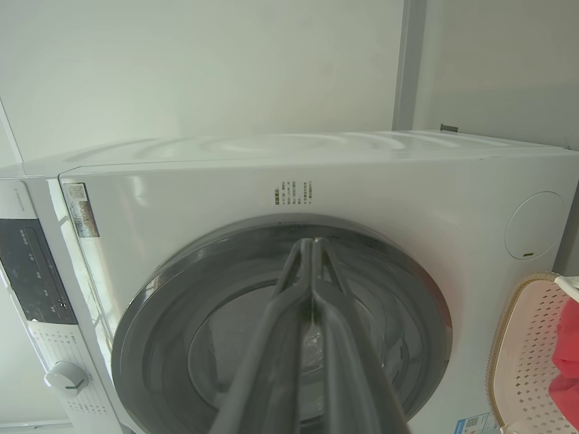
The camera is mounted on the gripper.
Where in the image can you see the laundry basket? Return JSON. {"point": [527, 344]}
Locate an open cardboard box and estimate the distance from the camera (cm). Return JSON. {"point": null, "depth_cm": null}
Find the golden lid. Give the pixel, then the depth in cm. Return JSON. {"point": null, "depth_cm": null}
